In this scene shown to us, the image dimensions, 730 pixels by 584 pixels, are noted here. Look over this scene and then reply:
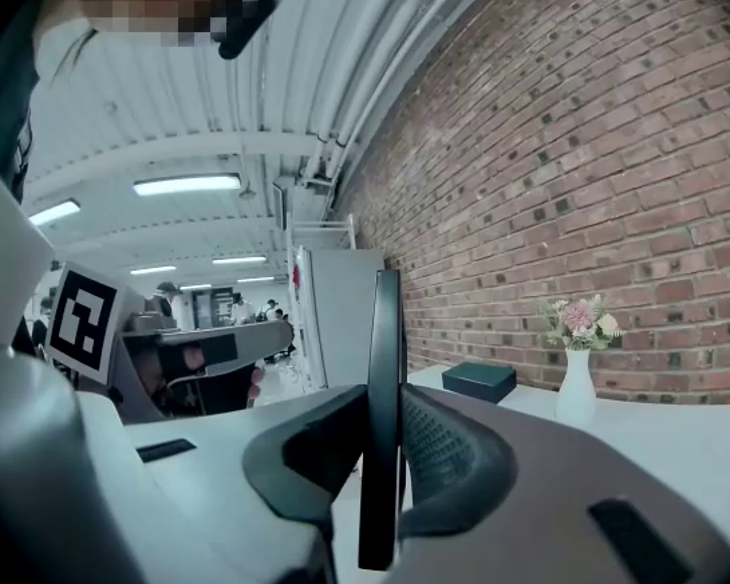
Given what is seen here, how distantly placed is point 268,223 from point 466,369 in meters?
3.561

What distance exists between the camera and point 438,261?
0.995 meters

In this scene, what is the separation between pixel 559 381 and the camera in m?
0.475

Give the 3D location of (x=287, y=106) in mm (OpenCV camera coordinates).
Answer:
(-747, -1663, 1408)

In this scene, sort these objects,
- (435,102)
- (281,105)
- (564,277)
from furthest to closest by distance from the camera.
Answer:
1. (281,105)
2. (435,102)
3. (564,277)

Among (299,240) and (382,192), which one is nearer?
(382,192)

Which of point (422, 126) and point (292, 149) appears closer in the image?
point (422, 126)

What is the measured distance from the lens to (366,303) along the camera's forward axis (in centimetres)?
132.4

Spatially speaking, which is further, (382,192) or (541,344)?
(382,192)

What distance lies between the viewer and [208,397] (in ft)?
0.503

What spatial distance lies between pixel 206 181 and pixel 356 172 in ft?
4.907

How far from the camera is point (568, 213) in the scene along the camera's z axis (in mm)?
420

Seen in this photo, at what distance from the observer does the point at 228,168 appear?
6.397 ft

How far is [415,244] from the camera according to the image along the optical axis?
1.157 meters

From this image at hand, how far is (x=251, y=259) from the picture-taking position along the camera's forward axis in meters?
3.818

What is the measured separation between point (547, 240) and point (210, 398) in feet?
2.762

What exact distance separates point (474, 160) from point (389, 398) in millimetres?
976

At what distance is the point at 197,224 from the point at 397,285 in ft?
13.344

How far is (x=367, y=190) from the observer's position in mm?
1698

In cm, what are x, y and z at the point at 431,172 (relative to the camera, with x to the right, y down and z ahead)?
(35.0, -64.2, 95.3)

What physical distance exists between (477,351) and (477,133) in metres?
0.965

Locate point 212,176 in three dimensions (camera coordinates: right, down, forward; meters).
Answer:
(-1.487, -1.079, 1.564)

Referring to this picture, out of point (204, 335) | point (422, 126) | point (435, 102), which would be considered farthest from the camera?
point (422, 126)
